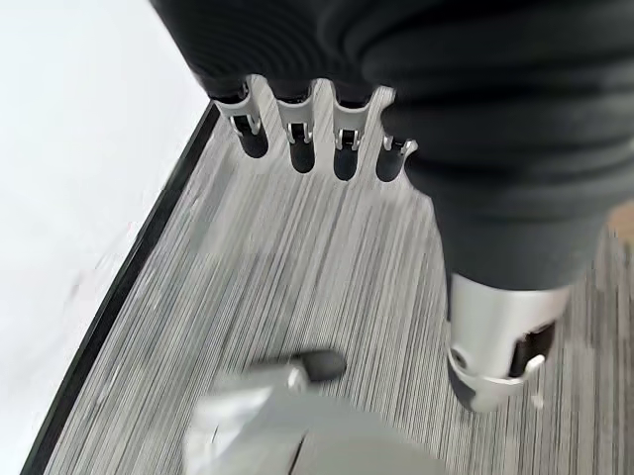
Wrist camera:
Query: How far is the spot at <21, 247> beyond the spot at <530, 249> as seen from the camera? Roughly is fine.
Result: 29 centimeters
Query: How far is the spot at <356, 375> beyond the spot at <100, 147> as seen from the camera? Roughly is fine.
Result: 16 centimeters
